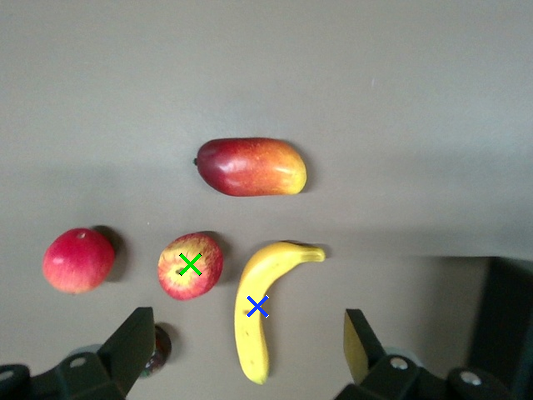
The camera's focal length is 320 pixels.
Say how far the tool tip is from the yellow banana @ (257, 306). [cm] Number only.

21.4

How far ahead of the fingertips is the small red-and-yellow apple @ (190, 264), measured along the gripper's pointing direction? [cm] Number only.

18.1

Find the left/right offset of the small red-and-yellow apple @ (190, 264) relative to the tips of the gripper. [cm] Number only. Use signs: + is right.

-7.5

